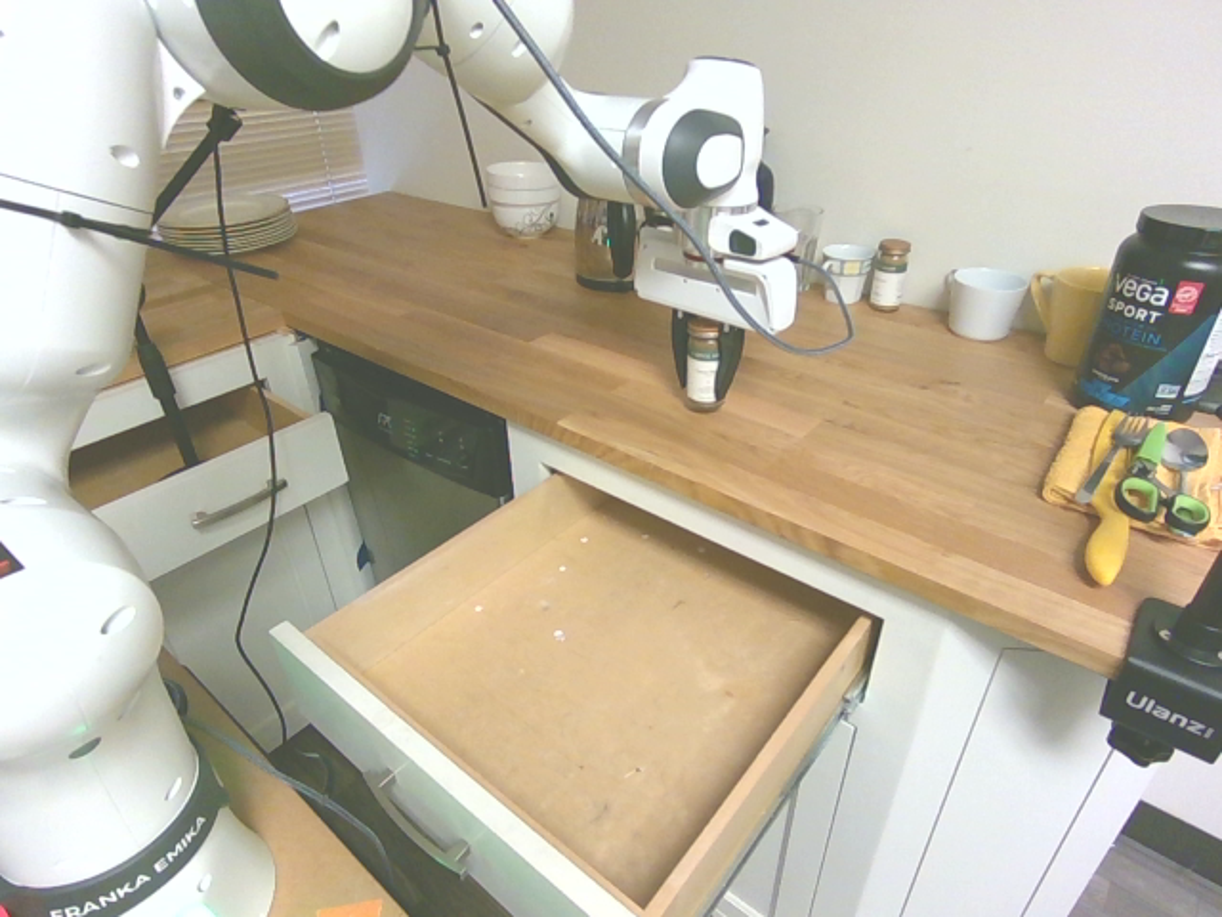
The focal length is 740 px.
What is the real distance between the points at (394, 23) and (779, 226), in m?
0.492
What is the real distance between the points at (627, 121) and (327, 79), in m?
0.377
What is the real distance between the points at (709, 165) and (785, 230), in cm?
13.0
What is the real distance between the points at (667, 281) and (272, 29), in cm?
56.4
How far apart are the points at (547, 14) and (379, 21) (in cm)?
16.9
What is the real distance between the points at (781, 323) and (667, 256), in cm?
15.8
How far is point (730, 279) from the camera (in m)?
0.781
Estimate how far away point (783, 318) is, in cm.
75.8
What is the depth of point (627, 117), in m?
0.663
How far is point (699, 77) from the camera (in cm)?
67.3
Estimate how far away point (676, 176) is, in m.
0.647
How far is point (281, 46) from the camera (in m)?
0.320
